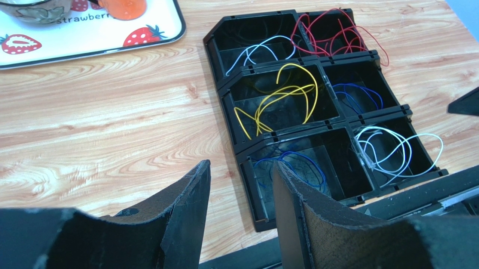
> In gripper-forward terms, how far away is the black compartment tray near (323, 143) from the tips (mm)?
Around 185 millimetres to go.
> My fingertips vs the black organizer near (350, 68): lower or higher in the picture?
In the picture, the fingertips appear lower than the black organizer near (350, 68).
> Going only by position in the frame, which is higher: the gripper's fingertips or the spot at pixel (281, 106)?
In the frame, the spot at pixel (281, 106) appears higher than the gripper's fingertips.
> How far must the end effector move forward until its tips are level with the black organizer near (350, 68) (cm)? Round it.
Roughly 32 centimetres.
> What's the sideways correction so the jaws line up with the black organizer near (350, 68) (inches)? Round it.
Just about 8 inches to the right.
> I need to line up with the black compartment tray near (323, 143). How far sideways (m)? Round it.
Looks like 0.14 metres to the right.
